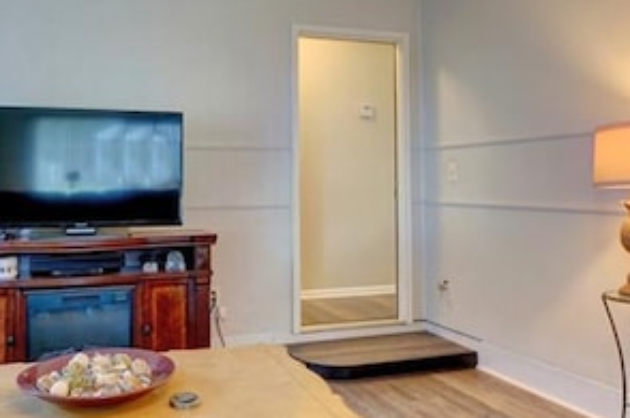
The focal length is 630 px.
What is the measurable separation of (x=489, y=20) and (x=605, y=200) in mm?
1353

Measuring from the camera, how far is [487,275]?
13.2 feet

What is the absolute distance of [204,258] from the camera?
139 inches

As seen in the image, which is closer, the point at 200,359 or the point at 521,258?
the point at 200,359

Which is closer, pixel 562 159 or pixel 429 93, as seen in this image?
pixel 562 159

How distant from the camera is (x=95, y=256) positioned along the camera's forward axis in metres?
3.32

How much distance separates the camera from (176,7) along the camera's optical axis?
388cm

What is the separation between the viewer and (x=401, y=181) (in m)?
4.63

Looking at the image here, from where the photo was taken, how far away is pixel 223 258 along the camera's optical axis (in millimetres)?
4082

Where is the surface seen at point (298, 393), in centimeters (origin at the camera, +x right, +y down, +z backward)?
(-6, 57, -203)

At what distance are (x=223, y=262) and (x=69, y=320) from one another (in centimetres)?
109

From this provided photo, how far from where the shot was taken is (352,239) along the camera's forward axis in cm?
586

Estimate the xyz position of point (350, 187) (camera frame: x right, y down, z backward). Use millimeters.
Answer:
(300, -210, -5793)

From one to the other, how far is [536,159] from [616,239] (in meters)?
0.63

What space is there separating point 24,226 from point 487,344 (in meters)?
2.80

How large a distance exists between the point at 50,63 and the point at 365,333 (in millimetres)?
2702

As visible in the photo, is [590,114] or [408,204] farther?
[408,204]

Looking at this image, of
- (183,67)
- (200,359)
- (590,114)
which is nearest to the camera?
(200,359)

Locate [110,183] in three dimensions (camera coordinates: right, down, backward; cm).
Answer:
(-116, -15, -346)

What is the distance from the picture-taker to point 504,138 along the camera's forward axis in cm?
383

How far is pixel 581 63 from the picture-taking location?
3.30 metres

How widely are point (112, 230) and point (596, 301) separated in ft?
8.59

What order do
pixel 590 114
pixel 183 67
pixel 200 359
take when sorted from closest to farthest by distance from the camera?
pixel 200 359, pixel 590 114, pixel 183 67
